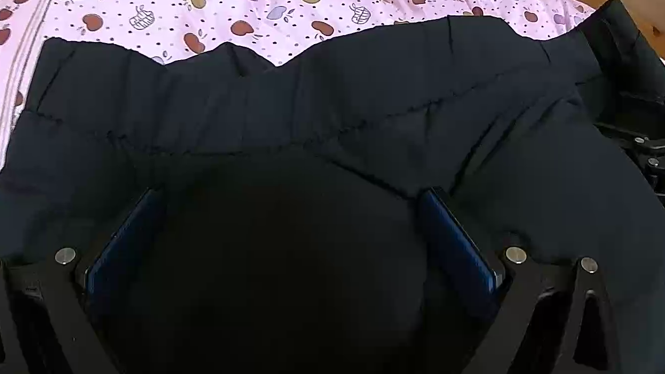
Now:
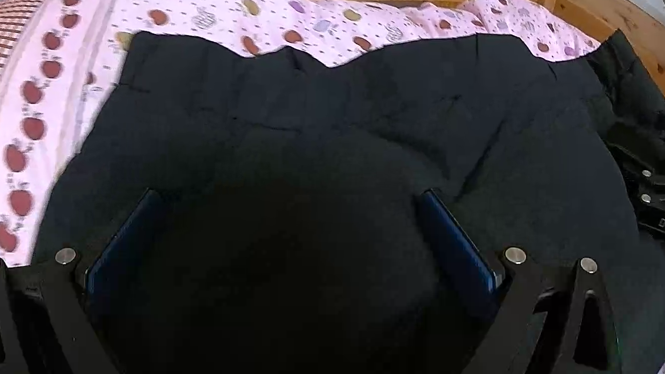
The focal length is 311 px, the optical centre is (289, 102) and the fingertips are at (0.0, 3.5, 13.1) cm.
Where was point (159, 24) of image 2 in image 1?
[93, 29]
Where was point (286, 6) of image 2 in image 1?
out of view
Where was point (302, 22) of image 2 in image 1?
[254, 11]
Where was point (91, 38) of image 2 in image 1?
[23, 53]
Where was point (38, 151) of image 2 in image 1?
out of view
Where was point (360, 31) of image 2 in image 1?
[321, 14]
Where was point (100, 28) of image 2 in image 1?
[31, 41]
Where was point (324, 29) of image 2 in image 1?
[279, 16]
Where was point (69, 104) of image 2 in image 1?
[0, 129]
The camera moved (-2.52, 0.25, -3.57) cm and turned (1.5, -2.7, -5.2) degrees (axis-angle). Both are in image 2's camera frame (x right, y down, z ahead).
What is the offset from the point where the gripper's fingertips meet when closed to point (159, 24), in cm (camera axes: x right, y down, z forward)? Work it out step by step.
In image 1: (93, 29)
Lens distortion: too large to triangulate
Depth ≈ 24.6 cm
Right of the camera ≈ -11.3 cm
Down from the camera ≈ -6.7 cm
Offset = (right, down, depth) - fingertips = (-11.3, -6.7, 24.6) - (0.0, 3.5, 13.1) = (-11.3, -10.2, 11.5) cm
Would closing now pinch that exact spot? no
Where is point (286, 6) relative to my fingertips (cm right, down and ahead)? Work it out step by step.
In image 1: out of view, so can't triangulate
Depth ≈ 31.7 cm
Right of the camera ≈ -0.3 cm
Down from the camera ≈ -10.1 cm
Offset = (right, down, depth) - fingertips = (-0.3, -10.1, 31.7) - (0.0, 3.5, 13.1) = (-0.3, -13.6, 18.6) cm
Would closing now pinch that exact spot? no
